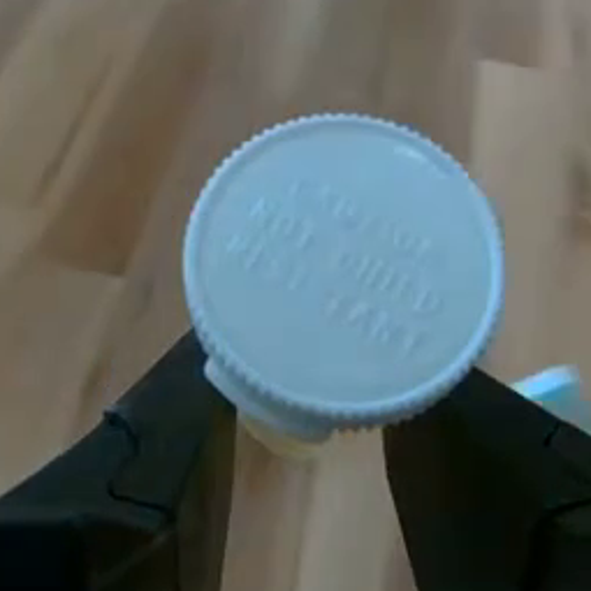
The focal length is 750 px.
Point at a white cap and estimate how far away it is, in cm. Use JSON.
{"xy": [341, 237], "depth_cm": 6.7}
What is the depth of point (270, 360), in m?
0.06
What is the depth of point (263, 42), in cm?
37.7
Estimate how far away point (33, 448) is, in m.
0.25
